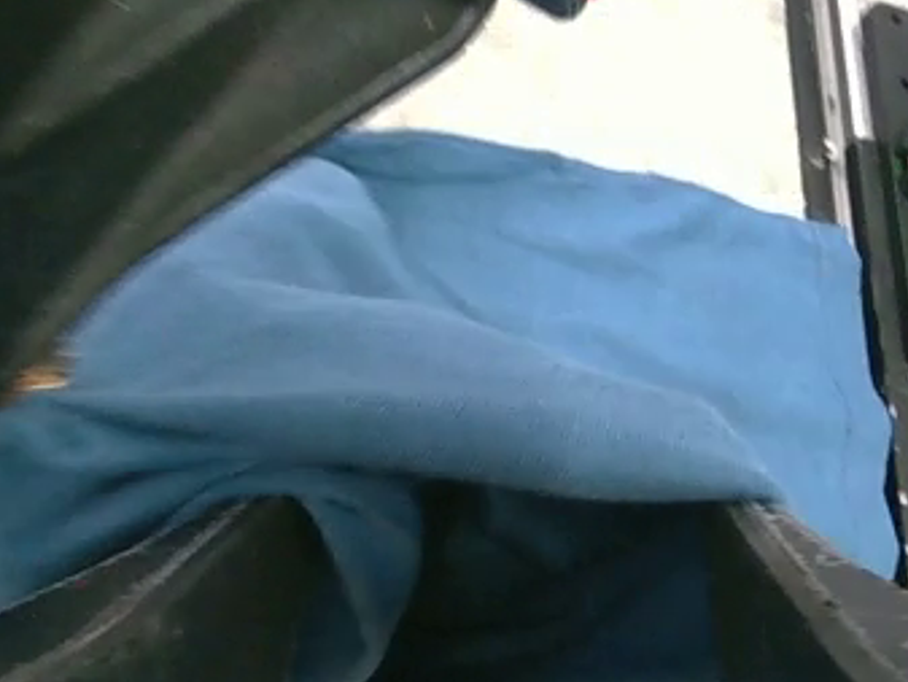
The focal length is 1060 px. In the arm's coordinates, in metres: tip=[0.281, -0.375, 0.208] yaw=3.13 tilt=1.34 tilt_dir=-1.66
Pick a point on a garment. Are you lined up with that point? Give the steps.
Garment: pixel (588, 295)
Spot straight below the gripper: (504, 496)
Error right in the image ≈ 0.085 m
Error up in the image ≈ 0.148 m
Image right, in the arm's axes = (cos(yaw), sin(yaw)) = (cos(3.13), sin(3.13)) = (-1.000, 0.012)
Image up, in the arm's axes = (-sin(yaw), cos(yaw)) = (-0.012, -1.000)
Move = error right * image right + error up * image up = 0.085 * (-1.000, 0.012) + 0.148 * (-0.012, -1.000) = (-0.087, -0.147) m
Target = tip + move = (0.281, -0.375) + (-0.087, -0.147) = (0.194, -0.522) m
Length of the move = sqrt((-0.087)^2 + (-0.147)^2) = 0.171 m
Lined up (within 0.02 m)? 0.171 >= 0.02, so no
